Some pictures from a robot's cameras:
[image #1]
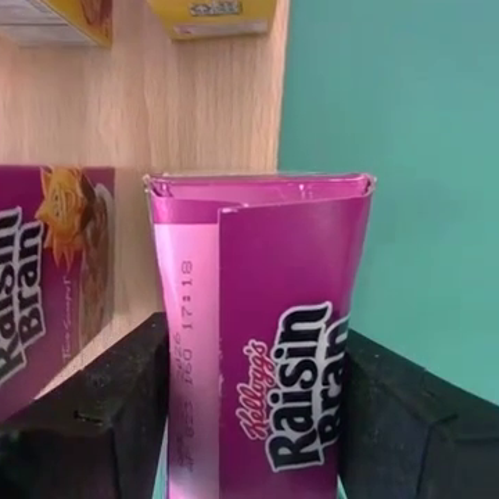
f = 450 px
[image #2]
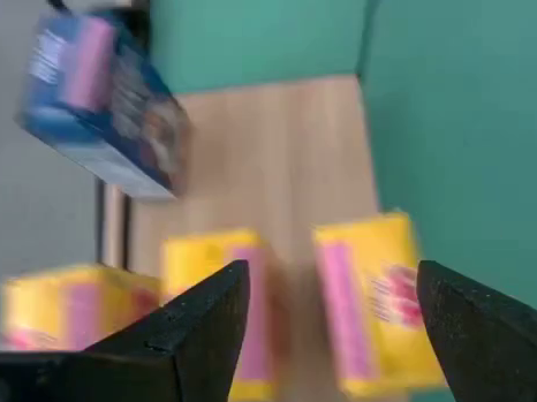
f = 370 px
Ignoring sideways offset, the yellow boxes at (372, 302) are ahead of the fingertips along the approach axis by 0.03 meters.
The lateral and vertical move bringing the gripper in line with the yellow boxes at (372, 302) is 0.02 meters right and 0.03 meters down.
